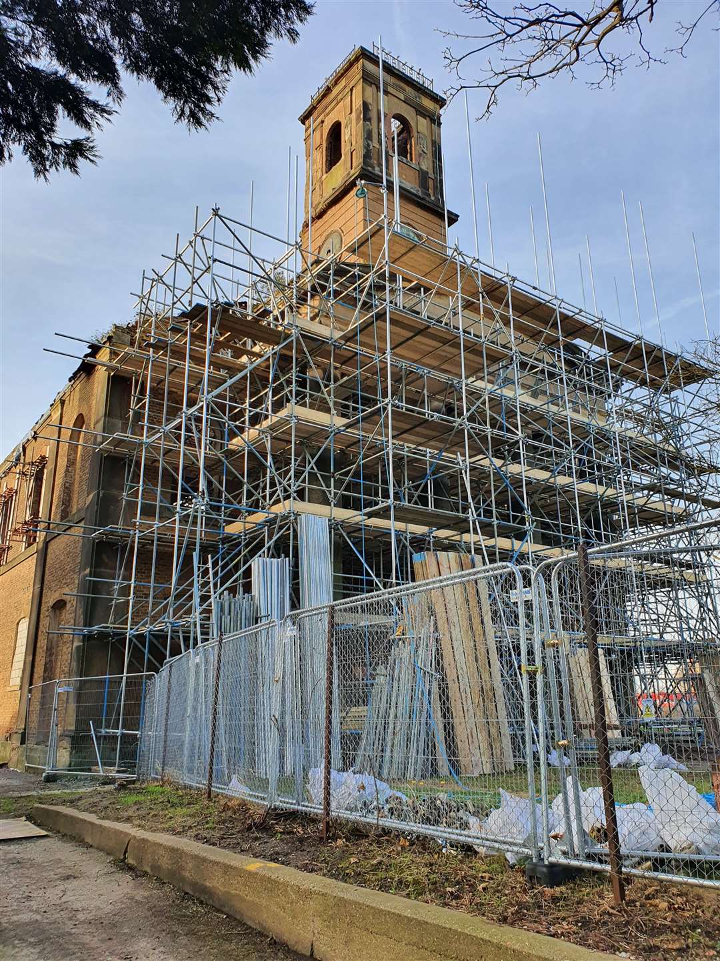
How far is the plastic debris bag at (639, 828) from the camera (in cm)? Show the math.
Edges: (639, 802), (639, 852)
Physical size ≈ 28.2 cm
Apparent size = 852 - 802 = 50 px
Focal length ≈ 770 px
Depth = focal length * physical size / apparent size = 770 * 28.2 / 50 = 434.3 cm
